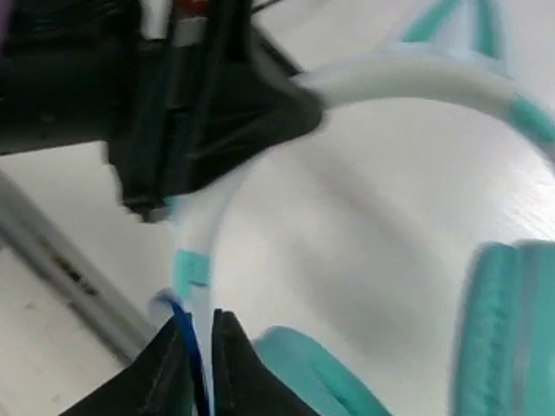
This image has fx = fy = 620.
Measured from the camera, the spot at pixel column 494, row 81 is 9 in away.
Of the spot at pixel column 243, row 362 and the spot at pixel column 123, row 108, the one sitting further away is the spot at pixel column 123, row 108.
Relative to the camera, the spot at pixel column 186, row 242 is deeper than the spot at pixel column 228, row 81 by 3 in.
